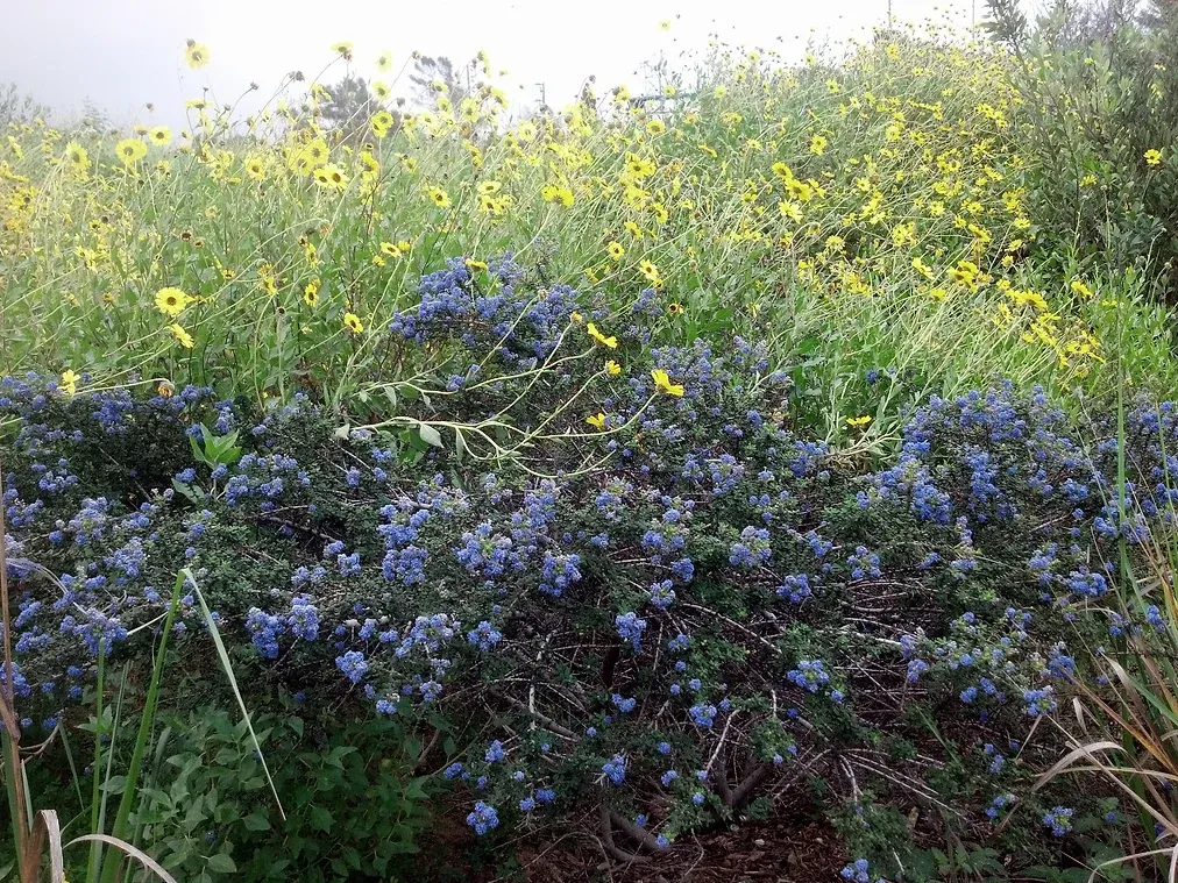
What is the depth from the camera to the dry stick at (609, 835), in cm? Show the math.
Edge pixels: (600, 805), (651, 860)
Real size parallel to the image plane ~ 16.6 cm
Size in the image = sqrt((651 - 600)**2 + (860 - 805)**2) = 75 px
Focal length ~ 940 px
Depth = focal length * real size / size in the image = 940 * 16.6 / 75 = 208.1 cm
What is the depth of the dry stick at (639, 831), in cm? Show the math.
Edge pixels: (609, 817), (670, 850)
Real size parallel to the image plane ~ 15.5 cm
Size in the image = sqrt((670 - 609)**2 + (850 - 817)**2) = 69 px
Depth = focal length * real size / size in the image = 940 * 15.5 / 69 = 211.2 cm
